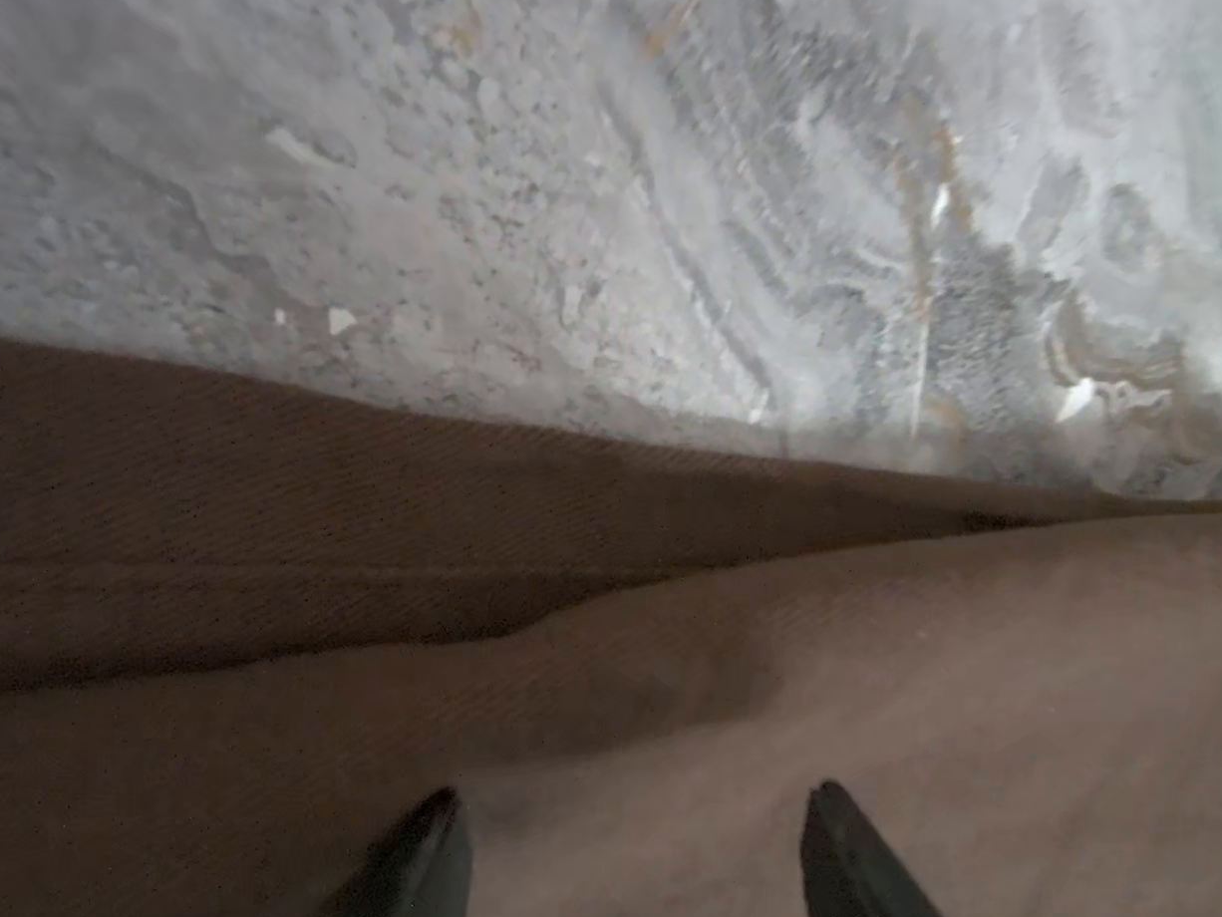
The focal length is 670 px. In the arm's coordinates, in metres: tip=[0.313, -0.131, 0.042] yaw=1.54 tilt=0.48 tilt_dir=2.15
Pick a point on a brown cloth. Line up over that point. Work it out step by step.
Brown cloth: pixel (119, 623)
Spot straight below the gripper: (561, 714)
Error right in the picture: about -0.062 m
Error up in the picture: about 0.029 m
Picture right, in the arm's axes = (cos(yaw), sin(yaw)) = (cos(1.54), sin(1.54)) = (0.031, 1.000)
Picture up, in the arm's axes = (-sin(yaw), cos(yaw)) = (-1.000, 0.031)
Move = error right * picture right + error up * picture up = -0.062 * (0.031, 1.000) + 0.029 * (-1.000, 0.031) = (-0.031, -0.061) m
New position = tip + move = (0.313, -0.131) + (-0.031, -0.061) = (0.282, -0.192) m
Length of the move = sqrt((-0.031)^2 + (-0.061)^2) = 0.068 m
Lined up to begin with (within 0.02 m)? 0.068 >= 0.02, so no
